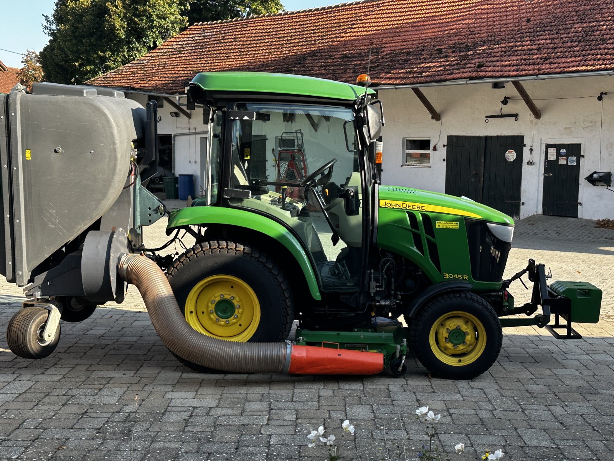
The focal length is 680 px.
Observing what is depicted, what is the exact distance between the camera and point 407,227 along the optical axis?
18.2 feet

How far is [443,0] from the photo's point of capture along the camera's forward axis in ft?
68.4

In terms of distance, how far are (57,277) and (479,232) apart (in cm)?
338

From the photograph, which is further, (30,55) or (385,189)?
(30,55)

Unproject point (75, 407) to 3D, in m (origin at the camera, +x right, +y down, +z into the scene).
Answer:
(-1.60, 1.23, 4.68)

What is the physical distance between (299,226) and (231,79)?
1261mm

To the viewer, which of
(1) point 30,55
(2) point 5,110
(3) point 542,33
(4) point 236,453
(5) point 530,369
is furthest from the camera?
(1) point 30,55

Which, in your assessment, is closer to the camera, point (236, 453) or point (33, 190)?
point (236, 453)

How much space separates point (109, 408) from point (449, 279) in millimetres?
2811

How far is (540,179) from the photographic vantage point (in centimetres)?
1702

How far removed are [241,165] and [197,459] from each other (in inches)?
92.4

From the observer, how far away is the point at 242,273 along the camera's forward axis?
5258 millimetres

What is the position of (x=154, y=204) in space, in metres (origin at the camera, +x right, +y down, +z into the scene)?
(-1.33, -0.23, 5.89)

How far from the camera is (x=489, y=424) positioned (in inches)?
177

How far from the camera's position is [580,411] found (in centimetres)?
478

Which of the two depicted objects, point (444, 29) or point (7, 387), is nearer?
point (7, 387)

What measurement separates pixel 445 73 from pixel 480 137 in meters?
2.13

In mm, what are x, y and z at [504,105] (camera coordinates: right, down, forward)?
(5065, -3198, 17297)

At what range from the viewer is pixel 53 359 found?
19.1 ft

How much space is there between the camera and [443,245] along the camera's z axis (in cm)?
554

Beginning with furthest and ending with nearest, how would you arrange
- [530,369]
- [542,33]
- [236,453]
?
[542,33]
[530,369]
[236,453]

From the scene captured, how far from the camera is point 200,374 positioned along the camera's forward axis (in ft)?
17.9

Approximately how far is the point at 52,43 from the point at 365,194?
3105cm
